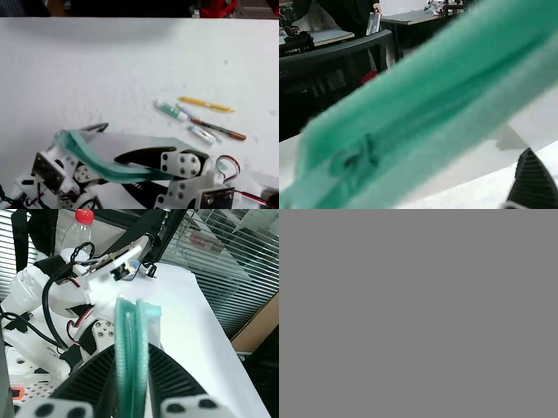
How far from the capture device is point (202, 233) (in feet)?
2.790

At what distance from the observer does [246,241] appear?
923 millimetres

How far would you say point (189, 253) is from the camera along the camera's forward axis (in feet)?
2.987

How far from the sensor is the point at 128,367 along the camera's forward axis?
0.109 m

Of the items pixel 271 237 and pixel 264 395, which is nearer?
pixel 264 395

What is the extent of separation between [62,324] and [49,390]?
5.62 inches

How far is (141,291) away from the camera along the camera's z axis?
622 mm

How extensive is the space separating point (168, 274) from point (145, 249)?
15.8cm

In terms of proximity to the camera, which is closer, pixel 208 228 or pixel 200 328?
pixel 200 328

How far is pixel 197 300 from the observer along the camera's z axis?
719 millimetres

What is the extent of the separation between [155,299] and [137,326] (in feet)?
1.680

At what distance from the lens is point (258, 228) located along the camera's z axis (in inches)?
34.69

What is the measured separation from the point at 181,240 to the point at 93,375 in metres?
0.855

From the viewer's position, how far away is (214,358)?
1.861 ft

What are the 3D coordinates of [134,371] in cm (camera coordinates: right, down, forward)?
(-0.5, 3.2, 11.0)

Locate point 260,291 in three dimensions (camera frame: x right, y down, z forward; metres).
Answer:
(0.706, -0.137, 1.198)

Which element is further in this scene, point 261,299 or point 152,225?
point 261,299

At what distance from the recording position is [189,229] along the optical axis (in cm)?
82.8

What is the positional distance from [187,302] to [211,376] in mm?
266

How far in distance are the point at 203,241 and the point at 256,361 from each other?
0.543m

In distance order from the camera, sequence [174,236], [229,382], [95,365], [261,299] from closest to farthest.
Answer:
[95,365] < [229,382] < [174,236] < [261,299]

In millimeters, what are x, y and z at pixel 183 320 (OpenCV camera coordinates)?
(124, 21, 616)

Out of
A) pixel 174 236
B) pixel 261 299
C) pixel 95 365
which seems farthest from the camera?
pixel 261 299
